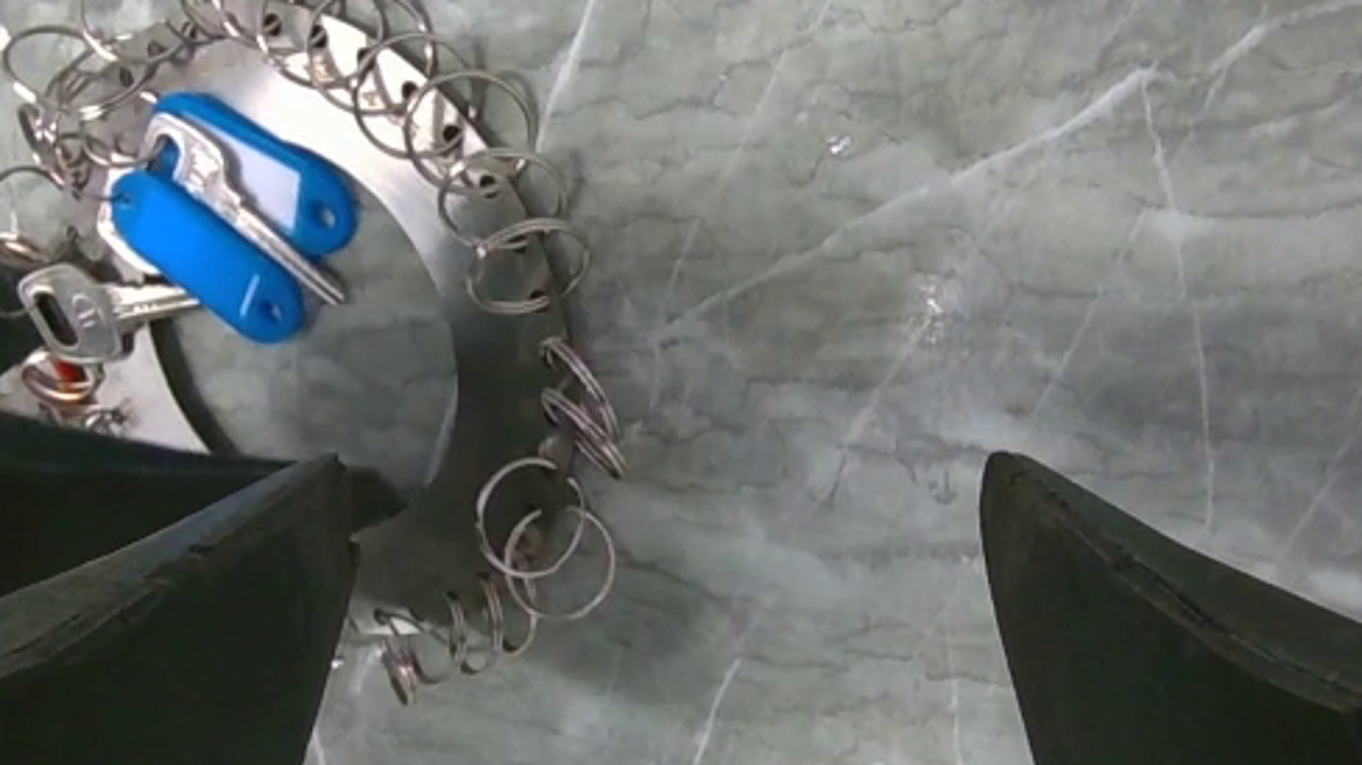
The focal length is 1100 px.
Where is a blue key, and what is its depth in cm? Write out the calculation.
Location: (168, 230)
Edge pixels: (115, 187), (296, 327)
Apparent span = √((296 − 115)² + (327 − 187)²) = 229 px
Real span ≈ 5.0 cm
Distance = focal length × real span / apparent span = 1100 × 5.0 / 229 = 24.0 cm
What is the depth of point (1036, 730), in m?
0.126
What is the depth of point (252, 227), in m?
0.229
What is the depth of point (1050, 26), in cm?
15.5
